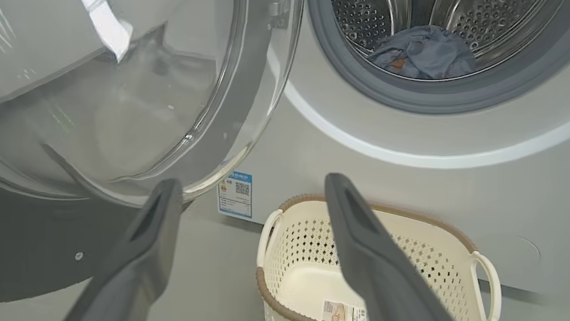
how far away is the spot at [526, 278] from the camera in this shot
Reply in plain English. The distance between the camera and the spot at [526, 278] comes out to 23.0 in.
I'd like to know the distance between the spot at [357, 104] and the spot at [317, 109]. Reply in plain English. The Euclidean distance from the spot at [357, 104] to the spot at [317, 109] measures 2.1 in.
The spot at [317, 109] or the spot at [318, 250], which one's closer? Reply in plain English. Of the spot at [317, 109] and the spot at [318, 250], the one nearer the lens is the spot at [317, 109].
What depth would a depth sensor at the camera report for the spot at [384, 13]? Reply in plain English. The scene depth at the spot at [384, 13] is 27.3 in.
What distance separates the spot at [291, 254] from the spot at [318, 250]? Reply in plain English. The spot at [318, 250] lies at a distance from the spot at [291, 254] of about 1.8 in.
